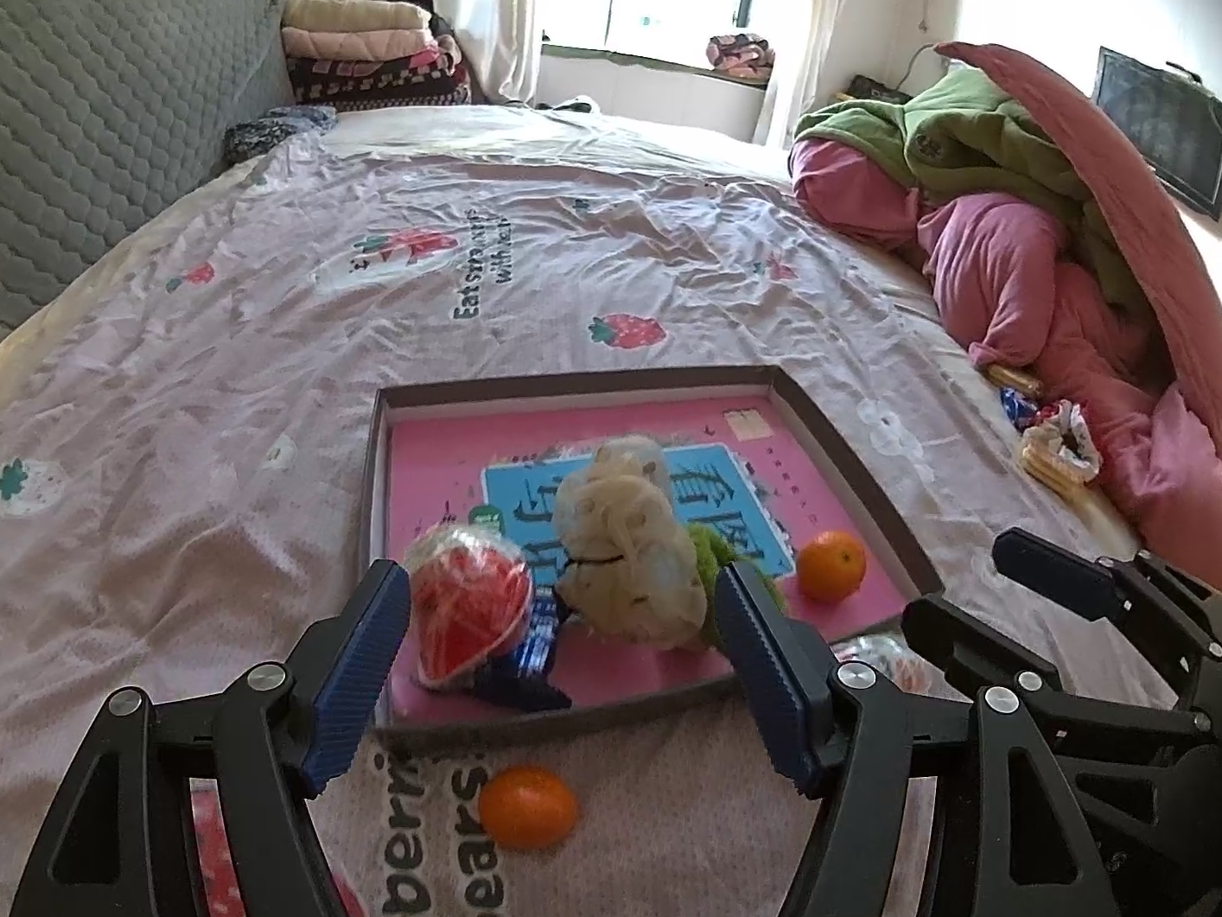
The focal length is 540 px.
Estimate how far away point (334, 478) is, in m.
0.309
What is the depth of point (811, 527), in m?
0.310
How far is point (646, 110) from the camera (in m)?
2.499
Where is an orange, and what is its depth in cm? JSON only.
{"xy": [530, 809], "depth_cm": 16.1}
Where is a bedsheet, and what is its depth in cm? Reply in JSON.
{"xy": [136, 497], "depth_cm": 25.9}
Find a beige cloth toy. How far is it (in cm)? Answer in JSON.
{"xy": [630, 578], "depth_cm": 21.3}
